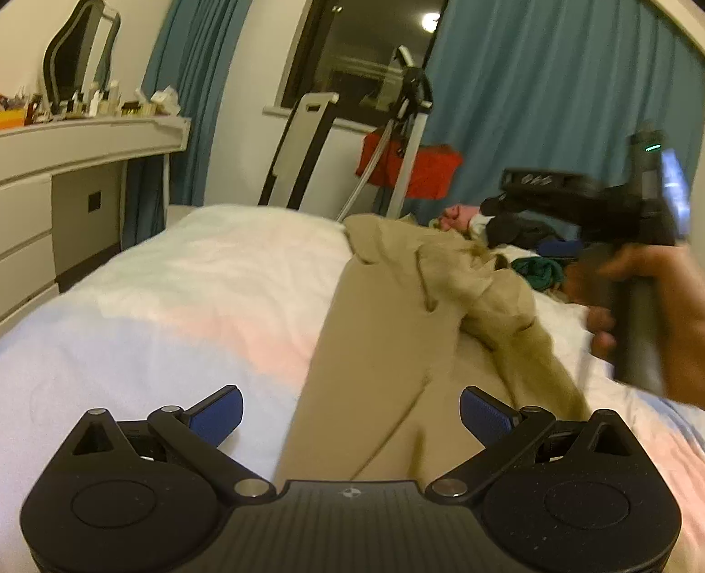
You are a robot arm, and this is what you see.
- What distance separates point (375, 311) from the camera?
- 319mm
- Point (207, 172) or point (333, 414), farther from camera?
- point (207, 172)
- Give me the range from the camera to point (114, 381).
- 163mm
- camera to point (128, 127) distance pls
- 923mm
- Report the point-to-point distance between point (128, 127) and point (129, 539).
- 1327mm
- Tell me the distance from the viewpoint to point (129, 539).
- 36mm
